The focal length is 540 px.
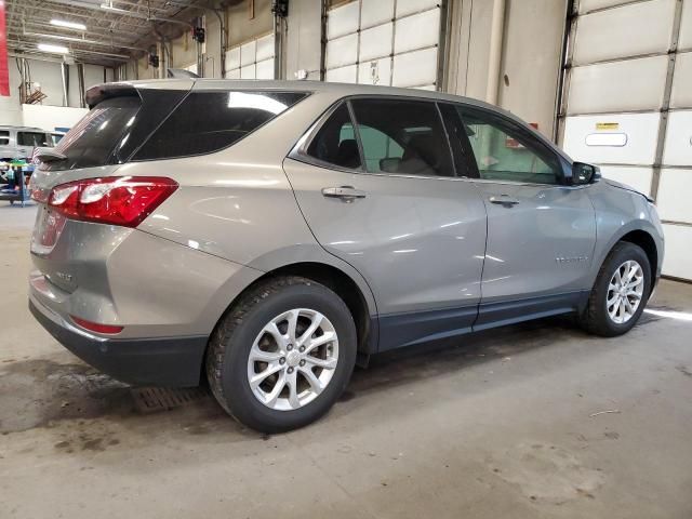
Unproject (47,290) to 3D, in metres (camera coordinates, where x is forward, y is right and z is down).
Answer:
(2.18, -1.22, 0.13)

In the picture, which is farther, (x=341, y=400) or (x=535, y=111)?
(x=535, y=111)

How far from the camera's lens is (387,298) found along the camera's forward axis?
243 cm

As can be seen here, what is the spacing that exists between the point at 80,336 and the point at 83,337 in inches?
0.8

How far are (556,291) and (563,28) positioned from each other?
507 centimetres

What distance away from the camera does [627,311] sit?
375 centimetres

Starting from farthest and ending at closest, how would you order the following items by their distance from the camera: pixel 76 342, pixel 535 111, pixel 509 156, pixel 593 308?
pixel 535 111, pixel 593 308, pixel 509 156, pixel 76 342

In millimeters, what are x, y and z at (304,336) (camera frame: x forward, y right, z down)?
(2225, -173, 321)

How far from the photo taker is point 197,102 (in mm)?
2109

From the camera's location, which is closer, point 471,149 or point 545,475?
point 545,475

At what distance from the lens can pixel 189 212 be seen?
1920 millimetres

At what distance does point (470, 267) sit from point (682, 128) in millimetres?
4605

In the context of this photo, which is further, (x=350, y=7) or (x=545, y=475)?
(x=350, y=7)

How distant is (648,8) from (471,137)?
4.73m

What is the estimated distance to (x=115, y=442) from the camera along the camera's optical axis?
216cm

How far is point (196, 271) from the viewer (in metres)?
1.94

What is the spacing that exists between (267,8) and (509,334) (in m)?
11.3

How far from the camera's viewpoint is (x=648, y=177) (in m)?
6.24

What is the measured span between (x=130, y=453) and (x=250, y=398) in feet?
1.66

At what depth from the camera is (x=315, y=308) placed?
2219mm

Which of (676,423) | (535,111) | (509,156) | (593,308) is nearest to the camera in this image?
(676,423)

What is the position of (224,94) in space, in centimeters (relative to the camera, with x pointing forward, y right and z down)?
(217, -49, -67)

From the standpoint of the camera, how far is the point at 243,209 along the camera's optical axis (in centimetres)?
201
